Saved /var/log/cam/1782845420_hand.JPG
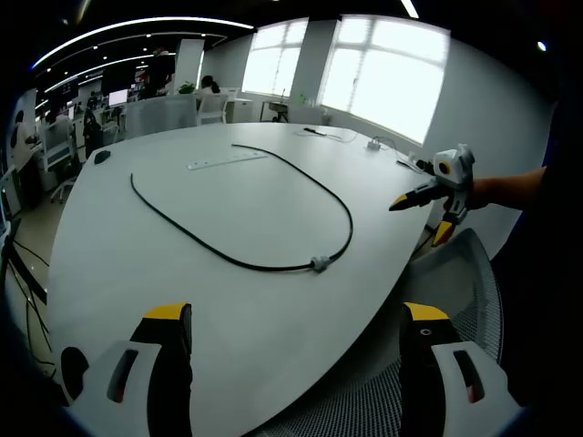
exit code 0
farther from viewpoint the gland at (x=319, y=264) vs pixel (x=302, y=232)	pixel (x=302, y=232)
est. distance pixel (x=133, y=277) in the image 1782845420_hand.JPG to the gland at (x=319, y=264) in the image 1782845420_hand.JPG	0.308 m
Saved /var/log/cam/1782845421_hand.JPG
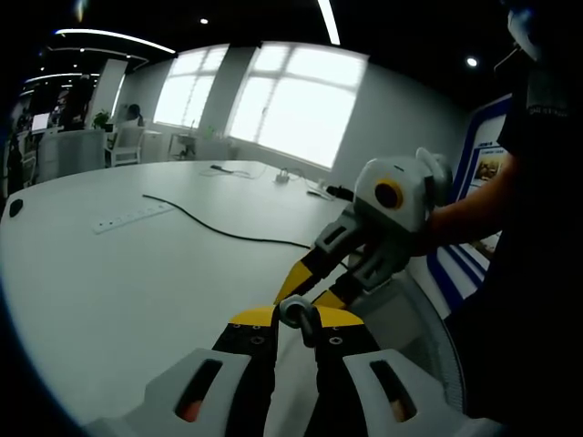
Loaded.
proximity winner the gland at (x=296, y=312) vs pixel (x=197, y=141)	the gland at (x=296, y=312)
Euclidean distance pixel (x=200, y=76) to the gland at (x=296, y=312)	4.555 m
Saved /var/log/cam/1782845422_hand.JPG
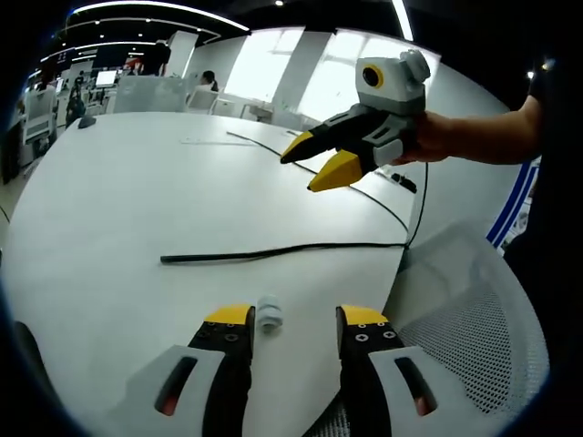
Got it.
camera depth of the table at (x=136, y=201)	0.204 m
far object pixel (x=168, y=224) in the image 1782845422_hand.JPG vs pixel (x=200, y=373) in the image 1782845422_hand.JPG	pixel (x=168, y=224) in the image 1782845422_hand.JPG
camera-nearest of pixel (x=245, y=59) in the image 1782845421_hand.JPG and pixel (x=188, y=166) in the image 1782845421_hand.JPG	pixel (x=188, y=166) in the image 1782845421_hand.JPG
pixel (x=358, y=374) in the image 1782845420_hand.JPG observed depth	0.182 m
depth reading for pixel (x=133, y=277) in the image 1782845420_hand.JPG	0.215 m
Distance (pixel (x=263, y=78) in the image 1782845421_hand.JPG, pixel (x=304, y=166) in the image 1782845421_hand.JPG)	1.722 m
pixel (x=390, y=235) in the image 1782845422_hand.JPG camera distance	0.447 m
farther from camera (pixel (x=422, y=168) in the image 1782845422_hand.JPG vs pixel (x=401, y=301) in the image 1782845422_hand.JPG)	pixel (x=422, y=168) in the image 1782845422_hand.JPG
